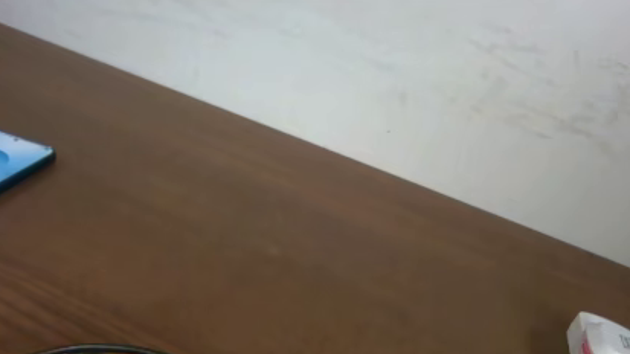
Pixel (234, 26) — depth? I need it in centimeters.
roughly 63 centimeters
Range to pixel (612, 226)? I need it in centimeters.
roughly 57 centimeters
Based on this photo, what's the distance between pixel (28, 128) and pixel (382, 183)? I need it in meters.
roughly 0.38 meters
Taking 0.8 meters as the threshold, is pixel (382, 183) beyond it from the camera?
no
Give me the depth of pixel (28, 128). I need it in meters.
roughly 0.50 meters
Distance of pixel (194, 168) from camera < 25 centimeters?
no
